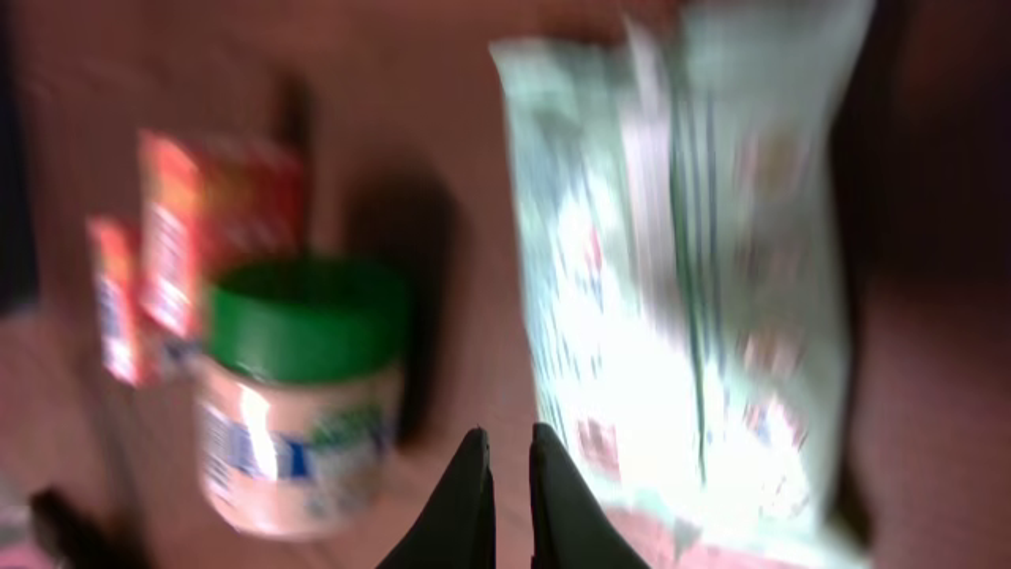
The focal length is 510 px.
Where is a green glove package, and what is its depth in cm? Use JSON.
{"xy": [668, 128], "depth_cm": 10.8}
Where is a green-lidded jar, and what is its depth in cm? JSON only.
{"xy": [310, 313], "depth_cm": 14.7}
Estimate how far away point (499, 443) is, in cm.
18.3
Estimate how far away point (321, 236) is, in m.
0.22
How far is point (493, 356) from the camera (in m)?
0.18
